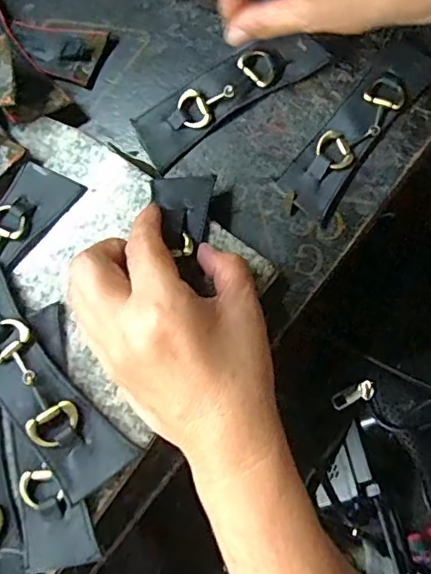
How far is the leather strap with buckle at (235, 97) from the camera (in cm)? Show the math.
Endpoints: (144, 150), (311, 38)
Actual size ≈ 13.1 cm
Size in pixels = √((311 - 144)² + (150 - 38)²) = 201 px
Focal length ≈ 540 px
Distance = focal length · actual size / size in pixels = 540 · 13.1 / 201 = 35.2 cm
